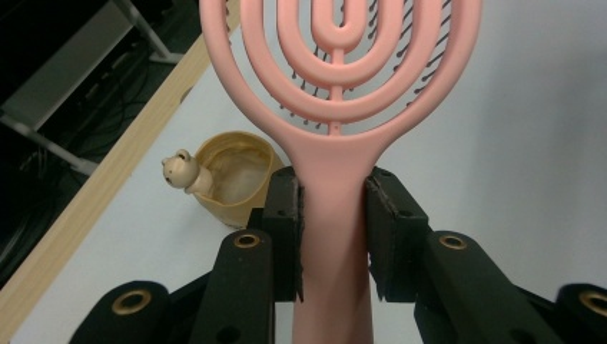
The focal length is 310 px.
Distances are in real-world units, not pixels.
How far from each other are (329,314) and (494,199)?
0.726 feet

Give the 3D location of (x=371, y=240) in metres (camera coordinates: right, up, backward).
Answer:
(0.019, -0.018, -0.085)

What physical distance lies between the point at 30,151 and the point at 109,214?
4.475 ft

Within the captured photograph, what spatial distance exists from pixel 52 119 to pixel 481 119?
178.5cm

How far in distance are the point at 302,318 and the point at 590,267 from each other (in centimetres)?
23.3

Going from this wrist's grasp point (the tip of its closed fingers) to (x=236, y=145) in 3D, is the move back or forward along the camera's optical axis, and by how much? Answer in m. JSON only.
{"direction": "forward", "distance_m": 0.157}

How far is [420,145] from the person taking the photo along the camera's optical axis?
11.68 inches

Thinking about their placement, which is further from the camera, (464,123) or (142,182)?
(142,182)

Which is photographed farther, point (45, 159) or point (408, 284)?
point (45, 159)

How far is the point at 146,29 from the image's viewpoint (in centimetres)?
164.1

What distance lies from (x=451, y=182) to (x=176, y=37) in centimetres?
208.0

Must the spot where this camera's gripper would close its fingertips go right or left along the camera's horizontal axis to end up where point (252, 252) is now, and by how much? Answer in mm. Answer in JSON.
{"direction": "left", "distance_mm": 20}

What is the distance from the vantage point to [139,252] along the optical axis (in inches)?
12.75

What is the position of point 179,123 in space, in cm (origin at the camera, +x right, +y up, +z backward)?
(-16.5, 6.4, -41.3)

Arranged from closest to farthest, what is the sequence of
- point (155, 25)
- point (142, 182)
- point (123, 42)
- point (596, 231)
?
point (596, 231) < point (142, 182) < point (123, 42) < point (155, 25)

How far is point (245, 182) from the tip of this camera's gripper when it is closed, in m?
0.186

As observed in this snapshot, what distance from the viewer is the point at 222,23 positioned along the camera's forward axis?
0.263 ft

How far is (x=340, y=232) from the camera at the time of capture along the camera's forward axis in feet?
0.283

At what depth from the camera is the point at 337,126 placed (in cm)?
8.3

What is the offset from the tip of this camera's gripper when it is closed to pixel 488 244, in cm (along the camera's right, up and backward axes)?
(13.3, -4.8, -12.3)

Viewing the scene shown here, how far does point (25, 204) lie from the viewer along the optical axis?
1184 mm

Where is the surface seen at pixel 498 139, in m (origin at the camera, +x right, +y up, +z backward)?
(0.176, 0.029, -0.277)

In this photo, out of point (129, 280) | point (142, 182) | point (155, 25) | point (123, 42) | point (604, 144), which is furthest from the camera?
point (155, 25)

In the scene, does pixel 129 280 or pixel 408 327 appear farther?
pixel 129 280

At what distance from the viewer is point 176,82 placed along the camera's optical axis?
0.498 metres

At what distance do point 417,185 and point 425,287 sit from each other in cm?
22.1

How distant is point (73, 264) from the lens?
0.341m
